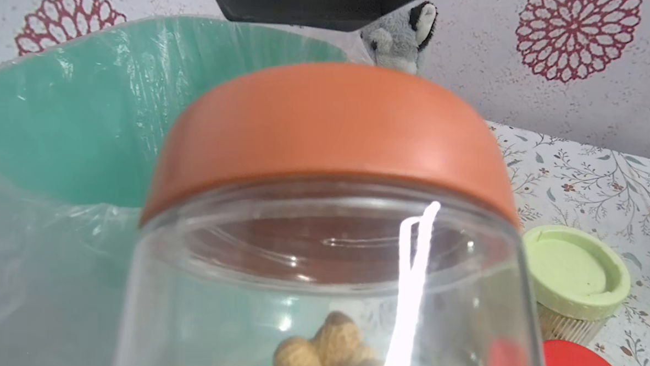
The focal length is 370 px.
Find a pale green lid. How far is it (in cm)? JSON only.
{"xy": [578, 273], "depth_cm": 28.8}
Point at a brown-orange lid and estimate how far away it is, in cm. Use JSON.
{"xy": [304, 120], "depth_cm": 5.6}
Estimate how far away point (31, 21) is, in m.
0.41
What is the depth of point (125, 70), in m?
0.30
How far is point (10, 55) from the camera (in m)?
0.41
